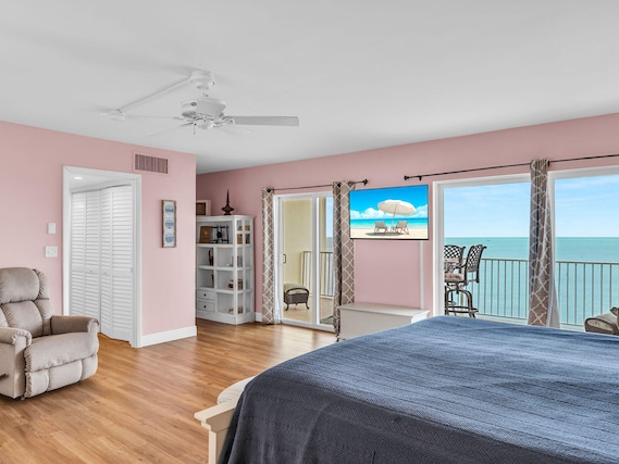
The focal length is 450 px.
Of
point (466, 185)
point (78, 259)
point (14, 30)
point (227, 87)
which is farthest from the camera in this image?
point (78, 259)

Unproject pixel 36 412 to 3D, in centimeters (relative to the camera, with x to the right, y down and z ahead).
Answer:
(-207, 137, 336)

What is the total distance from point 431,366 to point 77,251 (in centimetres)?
596

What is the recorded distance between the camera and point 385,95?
3.53m

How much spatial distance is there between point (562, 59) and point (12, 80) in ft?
12.3

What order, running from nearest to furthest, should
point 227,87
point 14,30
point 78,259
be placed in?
point 14,30, point 227,87, point 78,259

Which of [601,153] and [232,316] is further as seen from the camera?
[232,316]

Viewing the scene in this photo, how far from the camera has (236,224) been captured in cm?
681

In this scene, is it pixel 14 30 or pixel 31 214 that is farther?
pixel 31 214

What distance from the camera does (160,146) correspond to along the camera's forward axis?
549 centimetres

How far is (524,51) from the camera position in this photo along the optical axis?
2707mm

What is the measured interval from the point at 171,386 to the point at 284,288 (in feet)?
10.2

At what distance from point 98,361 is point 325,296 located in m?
3.08

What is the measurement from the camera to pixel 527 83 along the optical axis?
3.26 meters

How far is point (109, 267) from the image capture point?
230 inches

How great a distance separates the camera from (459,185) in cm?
513

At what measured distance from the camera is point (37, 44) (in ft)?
8.45

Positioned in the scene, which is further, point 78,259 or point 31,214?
point 78,259

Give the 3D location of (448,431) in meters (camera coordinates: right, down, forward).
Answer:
(0.44, 0.63, 1.40)

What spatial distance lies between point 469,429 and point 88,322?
3732 millimetres

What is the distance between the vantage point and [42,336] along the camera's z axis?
13.6ft

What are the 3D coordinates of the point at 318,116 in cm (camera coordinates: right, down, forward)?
(8, -108, 416)

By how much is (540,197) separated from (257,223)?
4083 mm
